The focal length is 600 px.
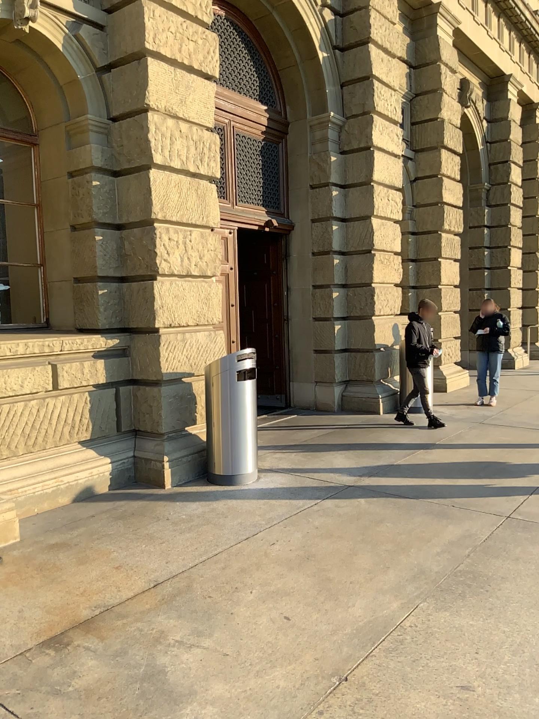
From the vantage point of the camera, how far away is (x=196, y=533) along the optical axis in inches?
172

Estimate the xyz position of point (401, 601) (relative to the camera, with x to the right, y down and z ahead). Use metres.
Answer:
(0.74, 1.38, 3.30)

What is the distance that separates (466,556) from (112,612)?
2.21 m

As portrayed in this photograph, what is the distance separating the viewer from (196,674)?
8.81 feet

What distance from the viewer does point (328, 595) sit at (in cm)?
338

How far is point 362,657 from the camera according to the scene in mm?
2789

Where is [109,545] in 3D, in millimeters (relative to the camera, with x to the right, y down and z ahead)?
(-1111, 1351, 4168)

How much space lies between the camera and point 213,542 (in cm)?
420

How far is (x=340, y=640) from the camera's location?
2924 mm

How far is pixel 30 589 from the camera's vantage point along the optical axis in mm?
3543

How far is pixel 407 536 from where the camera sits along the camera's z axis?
4195 millimetres

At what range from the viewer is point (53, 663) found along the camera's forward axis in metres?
2.81

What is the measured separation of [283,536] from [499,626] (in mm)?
1637

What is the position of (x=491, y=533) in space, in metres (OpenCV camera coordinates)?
(1.56, 1.27, 4.18)
